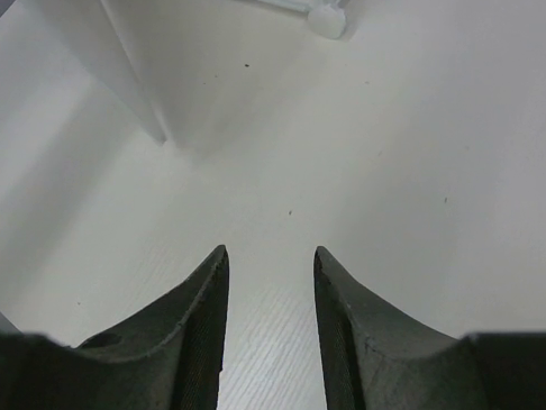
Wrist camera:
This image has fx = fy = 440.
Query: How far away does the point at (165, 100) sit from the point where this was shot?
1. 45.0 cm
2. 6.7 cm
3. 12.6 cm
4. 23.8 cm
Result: 1
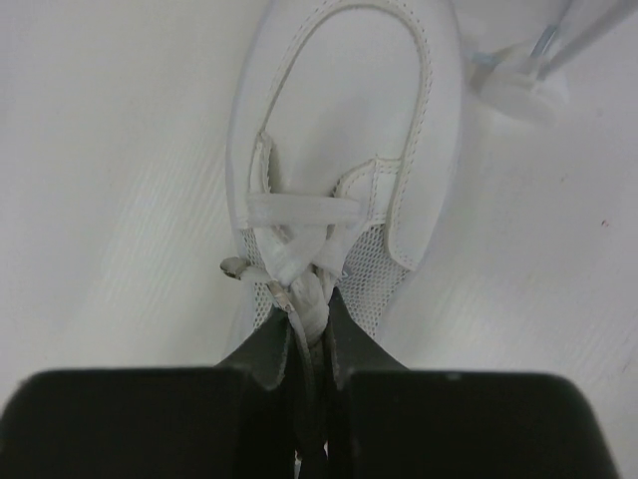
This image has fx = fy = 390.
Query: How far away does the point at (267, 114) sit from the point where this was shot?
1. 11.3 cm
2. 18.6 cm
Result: 1
